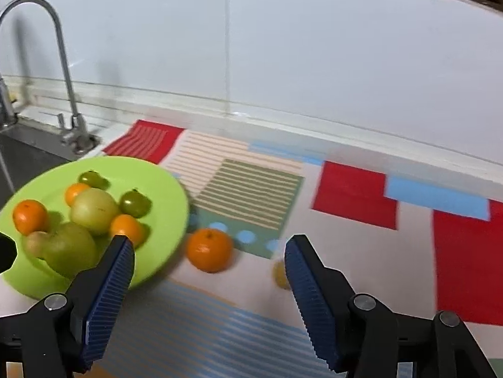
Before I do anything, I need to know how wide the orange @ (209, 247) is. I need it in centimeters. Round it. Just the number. 4
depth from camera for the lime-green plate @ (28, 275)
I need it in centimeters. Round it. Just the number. 24
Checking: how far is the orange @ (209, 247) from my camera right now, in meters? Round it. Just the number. 0.26
